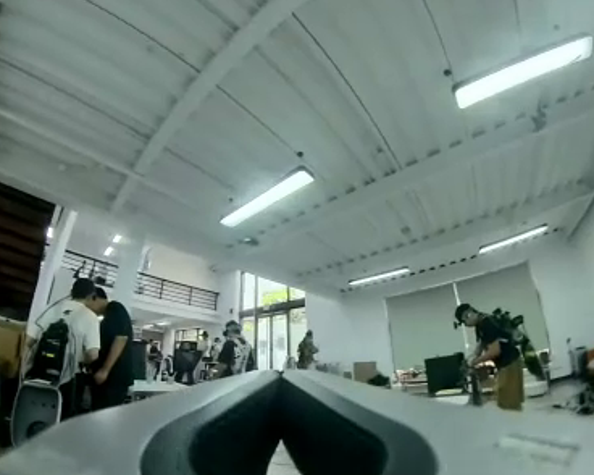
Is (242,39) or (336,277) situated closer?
(242,39)

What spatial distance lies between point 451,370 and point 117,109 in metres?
3.89

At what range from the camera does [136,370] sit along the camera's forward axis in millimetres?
2306

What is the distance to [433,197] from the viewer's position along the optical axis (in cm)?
282.9

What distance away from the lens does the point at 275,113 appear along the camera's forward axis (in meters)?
1.78

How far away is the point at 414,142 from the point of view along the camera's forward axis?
6.823 feet

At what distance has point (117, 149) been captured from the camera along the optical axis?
73.75 inches

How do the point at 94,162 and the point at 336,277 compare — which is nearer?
the point at 94,162

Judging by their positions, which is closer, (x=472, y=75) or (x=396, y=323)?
(x=472, y=75)

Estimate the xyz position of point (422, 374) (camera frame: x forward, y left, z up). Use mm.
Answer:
(4476, -2691, -2836)

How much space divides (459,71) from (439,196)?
163.2 cm

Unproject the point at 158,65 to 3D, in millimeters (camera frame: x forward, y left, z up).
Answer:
(1311, 903, 1183)

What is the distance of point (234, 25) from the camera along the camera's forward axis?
3.846 ft

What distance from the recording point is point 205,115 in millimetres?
1731

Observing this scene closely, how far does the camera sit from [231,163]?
2221 millimetres

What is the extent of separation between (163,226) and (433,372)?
365.8cm

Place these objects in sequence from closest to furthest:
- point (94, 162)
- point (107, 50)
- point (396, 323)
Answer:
point (107, 50) → point (94, 162) → point (396, 323)

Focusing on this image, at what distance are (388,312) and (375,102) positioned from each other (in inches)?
192.39

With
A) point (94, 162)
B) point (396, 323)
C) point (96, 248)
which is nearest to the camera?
point (94, 162)

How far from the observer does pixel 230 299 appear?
17.606ft

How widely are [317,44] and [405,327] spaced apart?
5.48 m

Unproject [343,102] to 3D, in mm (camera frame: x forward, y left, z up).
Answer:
(1717, -358, 1017)

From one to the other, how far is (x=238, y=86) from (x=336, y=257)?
3320mm
